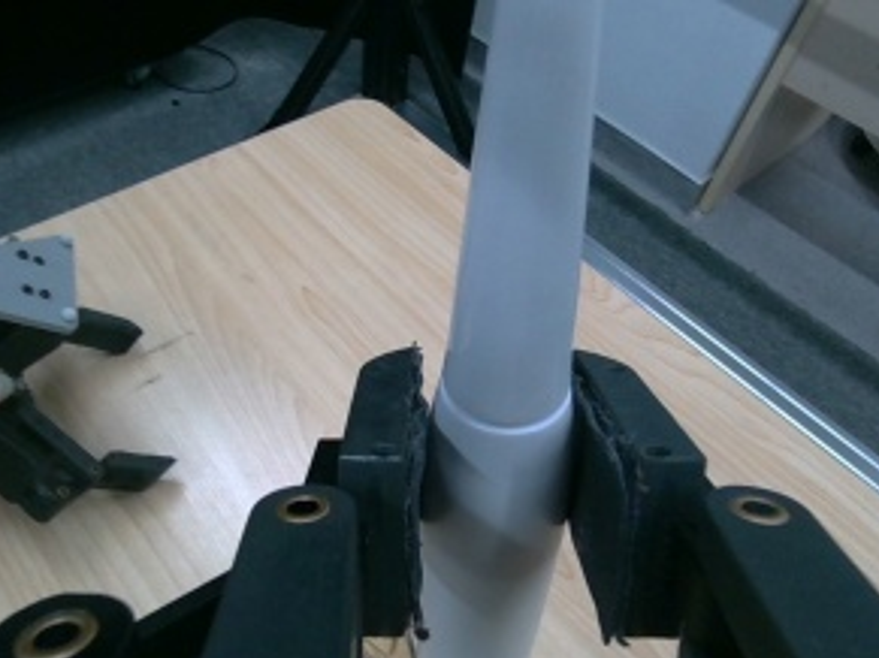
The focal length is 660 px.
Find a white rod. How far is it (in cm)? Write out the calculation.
Position in the image: (521, 303)
Edge pixels: (445, 356), (569, 366)
Size in pixels = √((569 - 445)² + (366 - 356)²) = 124 px
True size ≈ 1.6 cm
Depth = focal length × true size / size in pixels = 660 × 1.6 / 124 = 8.5 cm
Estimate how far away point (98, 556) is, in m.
0.33
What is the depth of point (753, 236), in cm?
142.5
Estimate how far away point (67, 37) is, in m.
1.31
